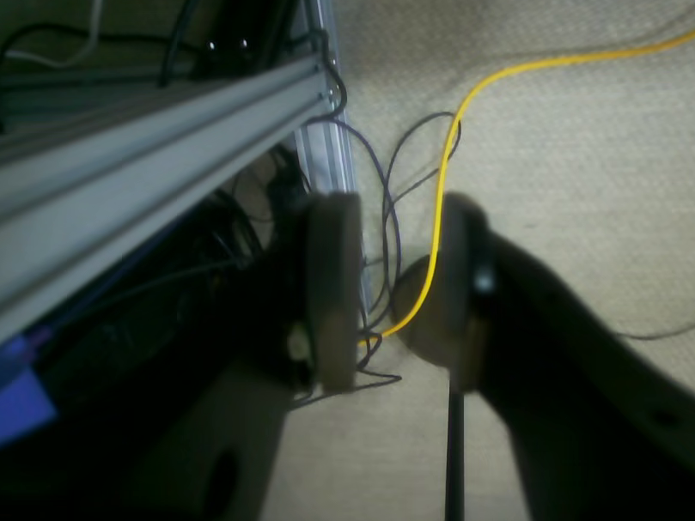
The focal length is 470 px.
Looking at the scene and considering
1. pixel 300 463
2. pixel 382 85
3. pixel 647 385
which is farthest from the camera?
pixel 300 463

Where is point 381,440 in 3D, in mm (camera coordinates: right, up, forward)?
(69, -349, 917)

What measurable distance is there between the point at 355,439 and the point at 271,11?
30.07 inches

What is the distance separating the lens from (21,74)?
2.260ft

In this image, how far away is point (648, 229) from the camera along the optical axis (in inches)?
24.05

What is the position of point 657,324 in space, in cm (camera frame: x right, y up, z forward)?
(47.7, -9.8, 67.8)

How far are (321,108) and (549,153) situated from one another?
0.299 metres

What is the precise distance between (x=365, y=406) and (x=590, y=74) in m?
0.655

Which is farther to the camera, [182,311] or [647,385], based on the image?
[182,311]

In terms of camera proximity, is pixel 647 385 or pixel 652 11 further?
pixel 652 11

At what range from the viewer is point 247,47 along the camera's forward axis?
428 millimetres

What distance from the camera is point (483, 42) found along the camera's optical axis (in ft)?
1.792

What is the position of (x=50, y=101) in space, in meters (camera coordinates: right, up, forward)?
(-0.392, 0.212, 0.665)

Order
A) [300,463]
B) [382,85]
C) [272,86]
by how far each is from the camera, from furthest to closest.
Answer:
[300,463], [382,85], [272,86]

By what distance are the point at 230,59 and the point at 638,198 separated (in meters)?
0.531

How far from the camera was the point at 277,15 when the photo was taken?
44.3 cm

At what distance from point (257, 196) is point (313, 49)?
0.241 meters

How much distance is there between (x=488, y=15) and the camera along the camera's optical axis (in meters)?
0.530

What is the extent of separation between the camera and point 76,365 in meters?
0.472

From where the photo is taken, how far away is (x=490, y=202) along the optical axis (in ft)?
2.108

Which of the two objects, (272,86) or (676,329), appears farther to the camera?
(676,329)

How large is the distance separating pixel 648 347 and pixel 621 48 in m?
0.457

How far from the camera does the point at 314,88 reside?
528 mm
